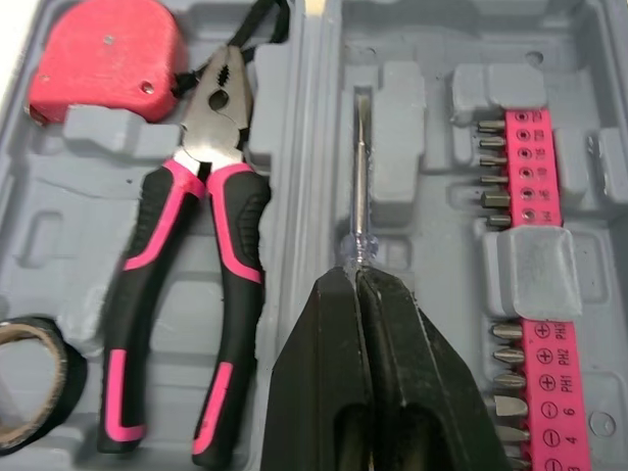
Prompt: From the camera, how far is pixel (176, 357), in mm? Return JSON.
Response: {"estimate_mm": 137}

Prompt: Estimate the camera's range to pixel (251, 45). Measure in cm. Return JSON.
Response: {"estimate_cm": 17.6}

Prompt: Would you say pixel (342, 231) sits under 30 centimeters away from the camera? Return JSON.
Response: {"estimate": true}

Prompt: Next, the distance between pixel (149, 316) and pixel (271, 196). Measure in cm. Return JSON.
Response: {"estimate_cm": 5.9}

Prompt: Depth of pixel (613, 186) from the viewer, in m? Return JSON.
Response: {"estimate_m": 0.134}

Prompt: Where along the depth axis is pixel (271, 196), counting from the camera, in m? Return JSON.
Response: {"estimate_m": 0.144}

